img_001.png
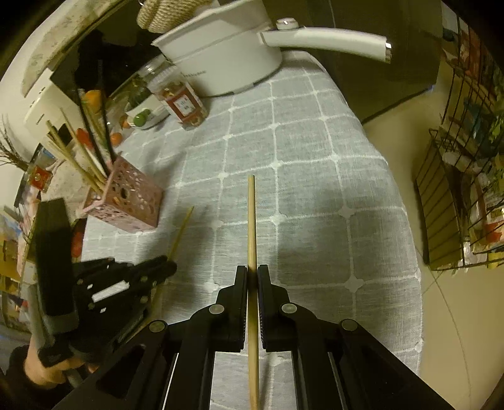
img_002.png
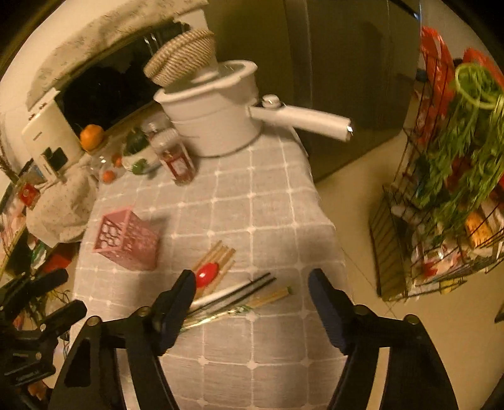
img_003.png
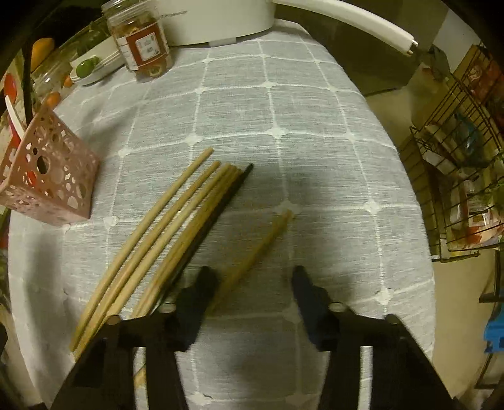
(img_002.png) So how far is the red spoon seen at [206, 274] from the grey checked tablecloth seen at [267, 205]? 6.1 inches
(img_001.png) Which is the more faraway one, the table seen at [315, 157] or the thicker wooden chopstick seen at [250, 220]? the table
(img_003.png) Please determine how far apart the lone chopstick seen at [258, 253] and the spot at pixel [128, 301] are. 4.1 inches
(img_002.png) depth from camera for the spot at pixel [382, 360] 14.2 inches
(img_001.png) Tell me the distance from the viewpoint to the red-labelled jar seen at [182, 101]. 10.1 inches
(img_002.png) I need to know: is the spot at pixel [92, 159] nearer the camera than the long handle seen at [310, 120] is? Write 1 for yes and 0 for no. 0
